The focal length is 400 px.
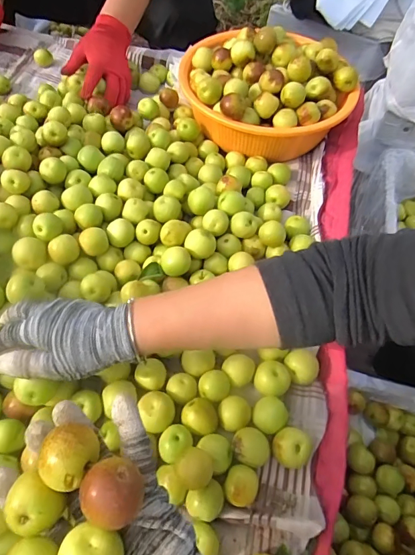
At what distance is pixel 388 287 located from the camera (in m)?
0.285

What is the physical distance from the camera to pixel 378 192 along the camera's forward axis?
2.687ft

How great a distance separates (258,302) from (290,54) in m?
0.428

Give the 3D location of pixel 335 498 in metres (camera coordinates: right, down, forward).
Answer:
(0.113, 0.195, 0.365)

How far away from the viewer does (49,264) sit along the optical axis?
1.430ft

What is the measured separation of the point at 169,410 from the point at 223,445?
2.24 inches

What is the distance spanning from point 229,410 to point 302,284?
0.494ft

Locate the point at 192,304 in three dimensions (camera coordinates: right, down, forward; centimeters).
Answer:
(-1.2, 2.2, 32.5)

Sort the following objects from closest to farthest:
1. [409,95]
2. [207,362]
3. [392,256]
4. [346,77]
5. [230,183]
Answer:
[392,256]
[207,362]
[230,183]
[346,77]
[409,95]

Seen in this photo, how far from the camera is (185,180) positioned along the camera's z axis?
53.1 cm

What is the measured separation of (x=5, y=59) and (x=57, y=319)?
25.35 inches

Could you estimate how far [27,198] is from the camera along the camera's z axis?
0.477 meters

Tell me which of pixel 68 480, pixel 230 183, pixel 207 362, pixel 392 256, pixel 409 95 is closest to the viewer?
pixel 68 480

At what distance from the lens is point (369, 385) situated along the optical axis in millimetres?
564

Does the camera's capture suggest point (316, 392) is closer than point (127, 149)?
Yes

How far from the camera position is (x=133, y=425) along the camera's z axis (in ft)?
0.783

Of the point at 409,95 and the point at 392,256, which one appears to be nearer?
the point at 392,256

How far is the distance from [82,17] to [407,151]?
869 mm

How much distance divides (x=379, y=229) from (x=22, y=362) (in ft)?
2.226

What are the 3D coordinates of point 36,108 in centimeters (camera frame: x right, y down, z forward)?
(-25.0, -24.7, 57.0)

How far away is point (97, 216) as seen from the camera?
46.9 cm

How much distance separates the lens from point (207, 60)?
0.598 metres

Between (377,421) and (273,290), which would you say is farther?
(377,421)
